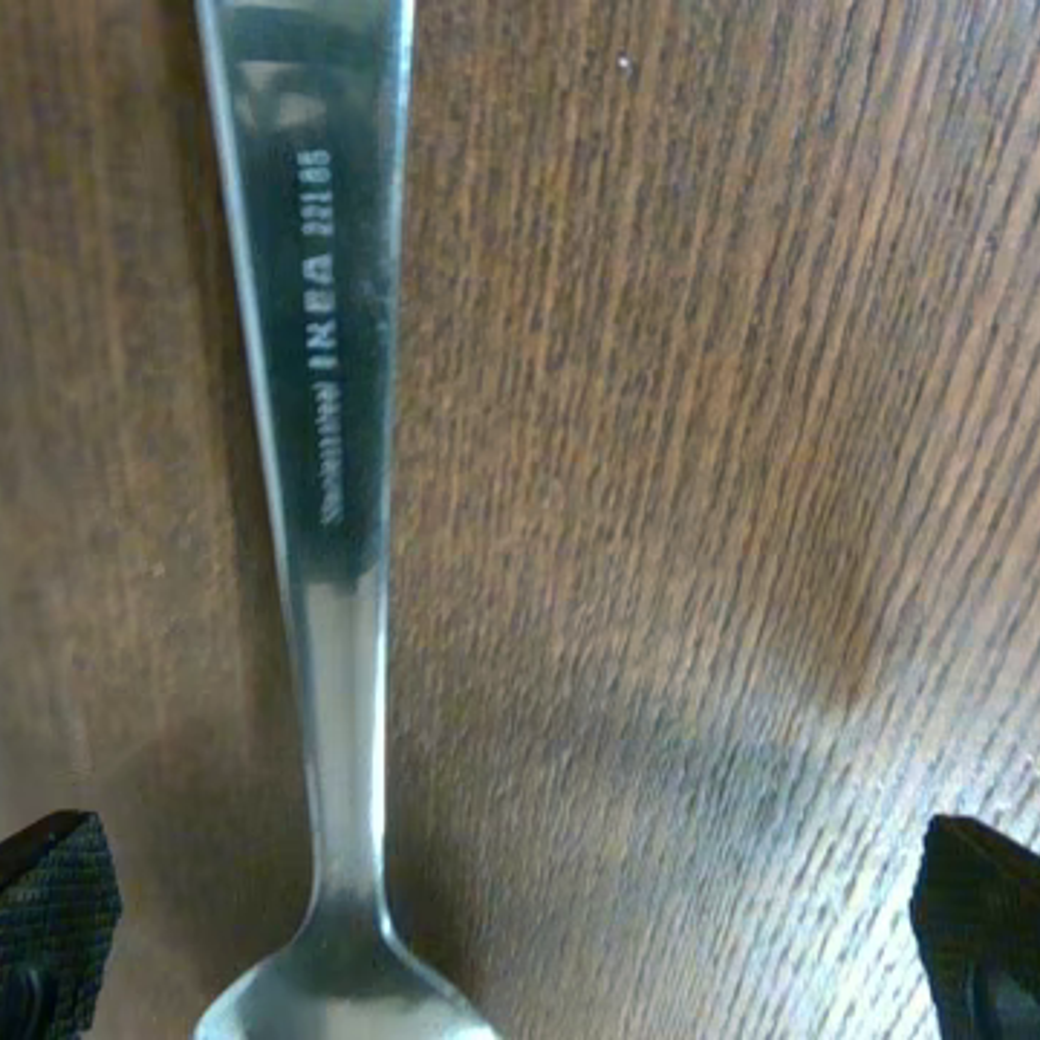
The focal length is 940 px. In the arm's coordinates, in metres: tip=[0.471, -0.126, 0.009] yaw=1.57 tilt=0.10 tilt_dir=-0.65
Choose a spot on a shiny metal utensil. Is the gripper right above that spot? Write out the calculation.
Shiny metal utensil: at (310, 56)
Spot straight below the gripper: (510, 753)
Offset right in the picture ≈ -0.016 m
Offset up in the picture ≈ 0.072 m
Picture right, in the arm's axes = (cos(yaw), sin(yaw)) = (cos(1.57), sin(1.57)) = (0.001, 1.000)
Picture up, in the arm's axes = (-sin(yaw), cos(yaw)) = (-1.000, 0.001)
Move = offset right * picture right + offset up * picture up = -0.016 * (0.001, 1.000) + 0.072 * (-1.000, 0.001) = (-0.072, -0.016) m
New position = tip + move = (0.471, -0.126) + (-0.072, -0.016) = (0.399, -0.142) m
Distance to move = sqrt((-0.072)^2 + (-0.016)^2) = 0.074 m
Lined up (within 0.02 m)? 0.074 >= 0.02, so no
